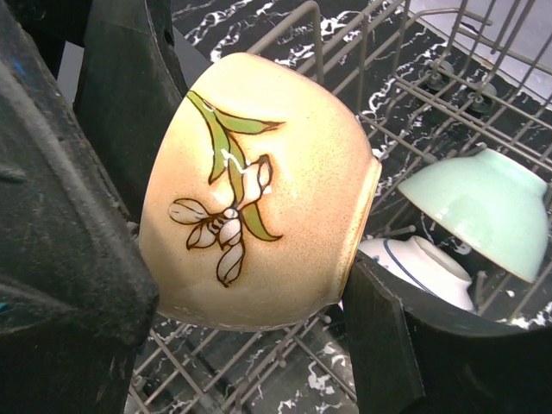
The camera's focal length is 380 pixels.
[INFO] the tan bowl at column 256, row 172 observed depth: 11.2 centimeters
[INFO] the surface at column 550, row 137 observed depth: 40.7 centimeters
[INFO] the surface at column 237, row 341 observed depth: 35.8 centimeters
[INFO] the surface at column 42, row 246 observed depth: 6.8 centimeters
[INFO] the surface at column 325, row 59 observed depth: 48.8 centimeters
[INFO] the surface at column 397, row 384 observed depth: 8.5 centimeters
[INFO] Distance (the surface at column 397, row 384, the tan bowl at column 256, row 172): 6.7 centimeters
